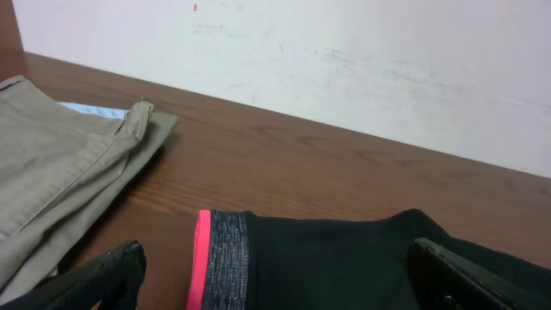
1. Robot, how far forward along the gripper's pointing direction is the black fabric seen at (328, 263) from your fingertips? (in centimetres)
~14.7 centimetres
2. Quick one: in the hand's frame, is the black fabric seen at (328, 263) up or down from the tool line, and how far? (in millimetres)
down: 163 millimetres
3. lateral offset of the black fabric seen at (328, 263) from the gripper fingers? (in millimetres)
right: 54 millimetres
